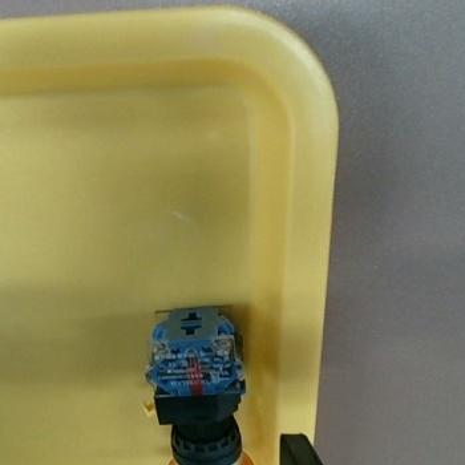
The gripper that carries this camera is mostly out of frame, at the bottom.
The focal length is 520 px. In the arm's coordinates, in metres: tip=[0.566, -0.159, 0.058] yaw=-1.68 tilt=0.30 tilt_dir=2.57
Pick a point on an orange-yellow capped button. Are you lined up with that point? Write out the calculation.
Orange-yellow capped button: at (195, 403)
Going straight down, the gripper lands at: (144, 383)
Error right in the image ≈ 0.019 m
Error up in the image ≈ -0.005 m
Image right, in the arm's axes = (cos(yaw), sin(yaw)) = (cos(-1.68), sin(-1.68)) = (-0.109, -0.994)
Image up, in the arm's axes = (-sin(yaw), cos(yaw)) = (0.994, -0.109)
Move = error right · image right + error up · image up = 0.019 · (-0.109, -0.994) + (-0.005) · (0.994, -0.109) = (-0.007, -0.018) m
Goal = tip + move = (0.566, -0.159) + (-0.007, -0.018) = (0.559, -0.177) m
Distance to move = √((-0.007)² + (-0.018)²) = 0.019 m
Lined up (within 0.02 m)? 0.019 < 0.02, so yes
